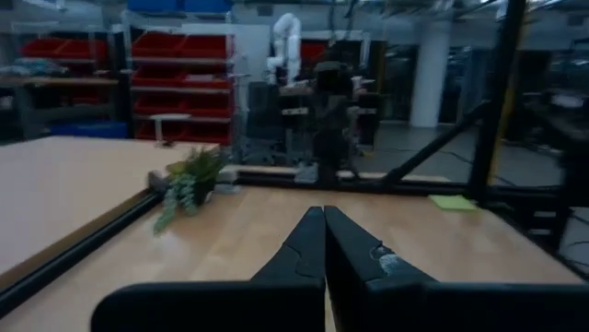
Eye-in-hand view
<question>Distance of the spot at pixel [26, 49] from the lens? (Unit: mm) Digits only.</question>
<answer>3590</answer>
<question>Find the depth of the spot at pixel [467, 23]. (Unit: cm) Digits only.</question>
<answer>457.9</answer>
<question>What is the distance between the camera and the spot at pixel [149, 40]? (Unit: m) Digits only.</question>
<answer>3.261</answer>
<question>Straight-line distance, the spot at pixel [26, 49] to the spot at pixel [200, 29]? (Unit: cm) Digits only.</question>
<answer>219.2</answer>
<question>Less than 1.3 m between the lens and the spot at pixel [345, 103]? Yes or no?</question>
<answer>yes</answer>
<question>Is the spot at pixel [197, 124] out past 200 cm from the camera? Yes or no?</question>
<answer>yes</answer>
